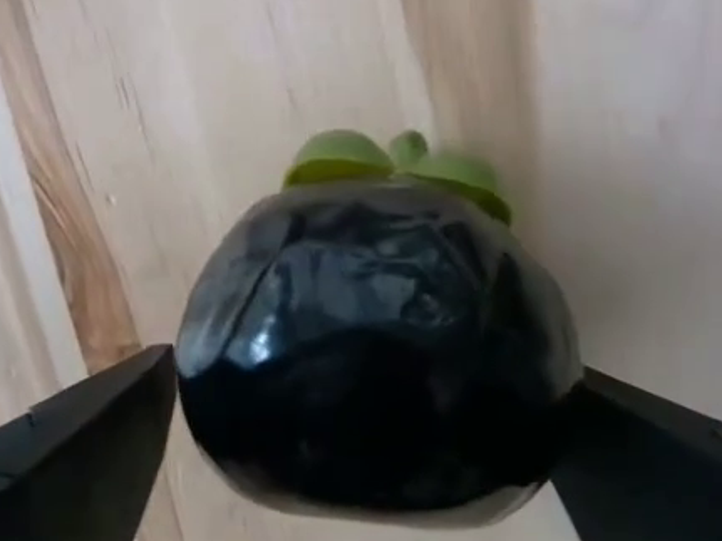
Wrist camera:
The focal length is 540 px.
Query: What's the depth of the dark round fruit in this frame? Use a full sentence.
Result: The camera's distance to the dark round fruit comes out to 7.0cm.
Query: The dark round fruit width? Use a full sentence.
Result: The width across the dark round fruit works out to 6.0cm.
